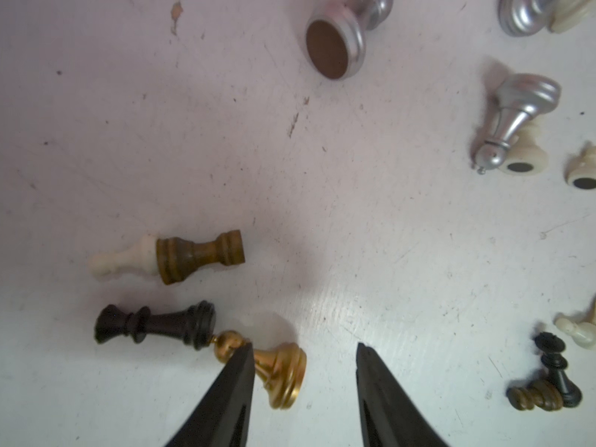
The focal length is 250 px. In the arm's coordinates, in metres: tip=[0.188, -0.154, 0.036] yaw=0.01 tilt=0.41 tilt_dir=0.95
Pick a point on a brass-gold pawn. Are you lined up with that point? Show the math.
Brass-gold pawn: at (280, 371)
Spot straight below the gripper: (288, 321)
Gap right in the picture ~ -0.006 m
Gap up in the picture ~ -0.013 m
Picture right, in the arm's axes = (cos(yaw), sin(yaw)) = (cos(0.01), sin(0.01)) = (1.000, 0.010)
Picture up, in the arm's axes = (-sin(yaw), cos(yaw)) = (-0.010, 1.000)
Move = gap right * picture right + gap up * picture up = -0.006 * (1.000, 0.010) + (-0.013) * (-0.010, 1.000) = (-0.006, -0.013) m
New position = tip + move = (0.188, -0.154) + (-0.006, -0.013) = (0.182, -0.167) m
Distance to move = sqrt((-0.006)**2 + (-0.013)**2) = 0.014 m
Lined up (within 0.02 m)? 0.014 < 0.02, so yes
